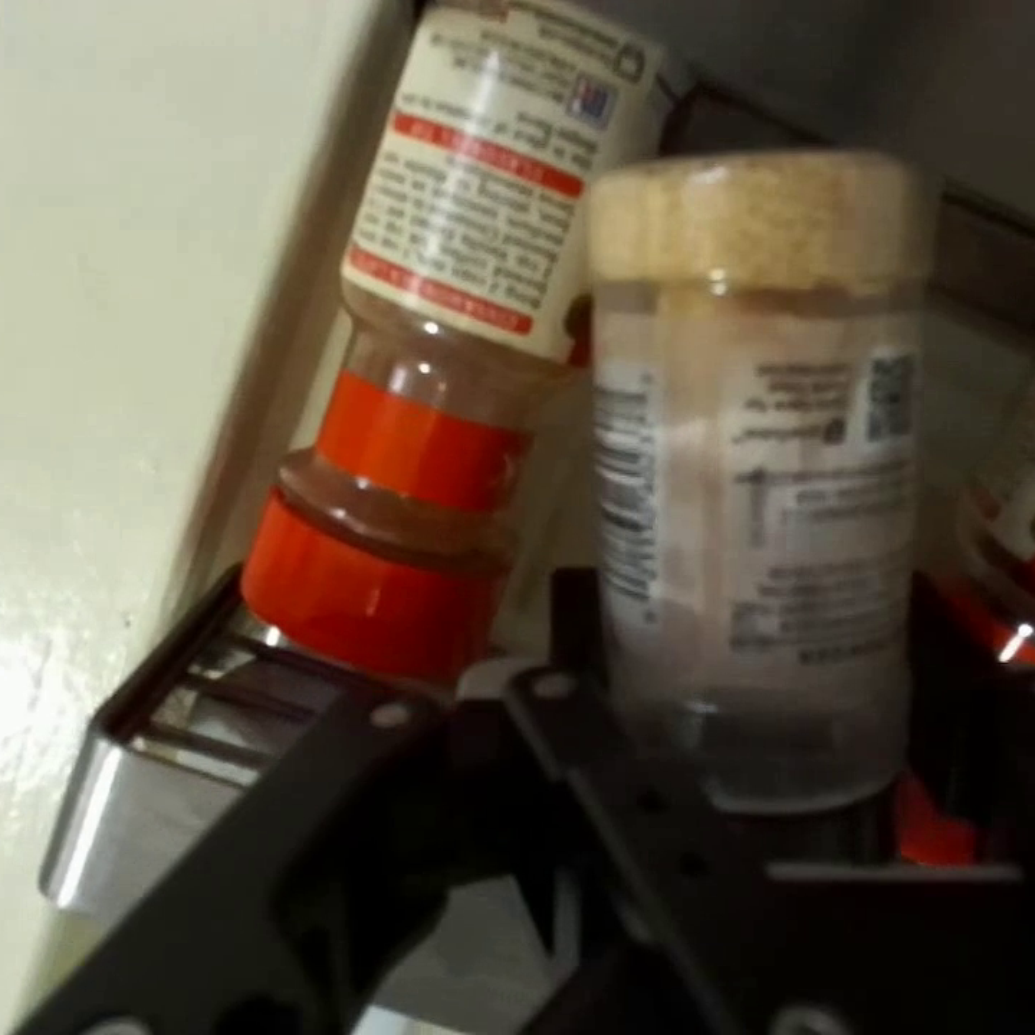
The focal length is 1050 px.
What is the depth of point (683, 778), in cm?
9.9
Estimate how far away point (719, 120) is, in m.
0.163
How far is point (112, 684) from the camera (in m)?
0.203
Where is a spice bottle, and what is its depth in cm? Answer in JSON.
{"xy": [759, 249], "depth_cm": 11.6}
